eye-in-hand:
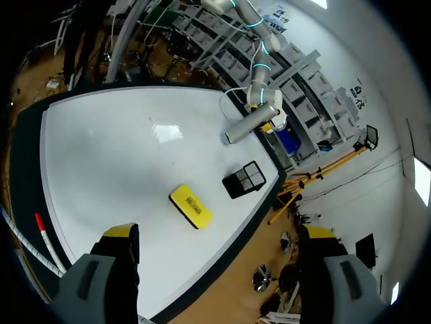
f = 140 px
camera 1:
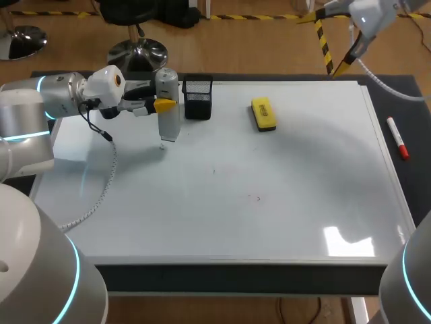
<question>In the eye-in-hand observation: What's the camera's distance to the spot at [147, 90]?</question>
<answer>16.0 inches.</answer>
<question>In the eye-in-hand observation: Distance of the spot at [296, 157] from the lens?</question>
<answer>77.9 inches.</answer>
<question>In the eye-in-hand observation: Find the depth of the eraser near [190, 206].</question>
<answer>12.2 inches.</answer>
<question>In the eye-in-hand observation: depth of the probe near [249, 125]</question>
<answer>16.2 inches.</answer>
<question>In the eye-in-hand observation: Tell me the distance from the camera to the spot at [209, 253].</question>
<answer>12.0 inches.</answer>
